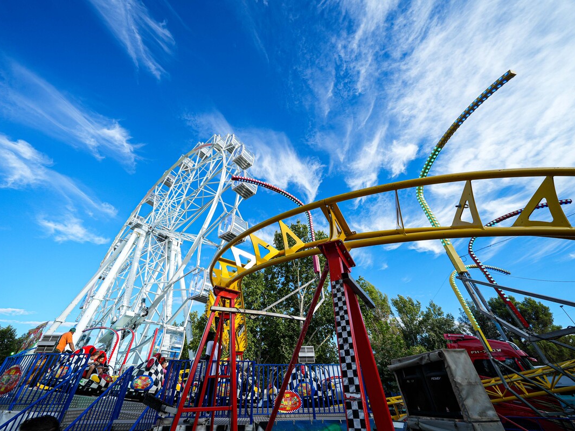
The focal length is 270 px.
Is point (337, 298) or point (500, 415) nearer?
point (337, 298)

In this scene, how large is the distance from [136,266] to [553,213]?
75.6 feet

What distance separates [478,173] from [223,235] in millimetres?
16266

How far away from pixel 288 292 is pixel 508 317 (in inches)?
1212

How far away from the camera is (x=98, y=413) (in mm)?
5197

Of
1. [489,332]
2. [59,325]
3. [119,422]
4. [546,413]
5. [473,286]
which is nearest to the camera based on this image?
[119,422]

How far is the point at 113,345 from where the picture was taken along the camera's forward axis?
610 inches

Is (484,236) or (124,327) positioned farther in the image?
(124,327)

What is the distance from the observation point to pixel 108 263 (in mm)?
21171

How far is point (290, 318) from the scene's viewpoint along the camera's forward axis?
19.2 ft

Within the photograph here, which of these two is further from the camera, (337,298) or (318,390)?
(318,390)

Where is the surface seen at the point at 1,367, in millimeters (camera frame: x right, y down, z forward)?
(-6577, 3501, 5907)

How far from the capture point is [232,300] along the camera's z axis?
20.9 ft

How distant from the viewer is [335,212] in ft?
15.3

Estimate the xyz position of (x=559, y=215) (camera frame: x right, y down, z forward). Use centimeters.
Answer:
(389, 1, 412)

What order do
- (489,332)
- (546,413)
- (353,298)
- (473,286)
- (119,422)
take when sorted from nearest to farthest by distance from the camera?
(353,298) → (119,422) → (546,413) → (473,286) → (489,332)

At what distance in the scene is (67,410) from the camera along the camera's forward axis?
504cm

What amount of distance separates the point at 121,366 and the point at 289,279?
13.1 metres

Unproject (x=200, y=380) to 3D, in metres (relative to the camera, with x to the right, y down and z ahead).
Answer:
(-2.00, 3.76, 6.09)

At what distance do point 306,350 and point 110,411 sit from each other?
6975mm

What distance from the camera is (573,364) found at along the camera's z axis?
22.7 ft

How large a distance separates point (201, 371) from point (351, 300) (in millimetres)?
4560

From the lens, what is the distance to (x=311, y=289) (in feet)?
71.8
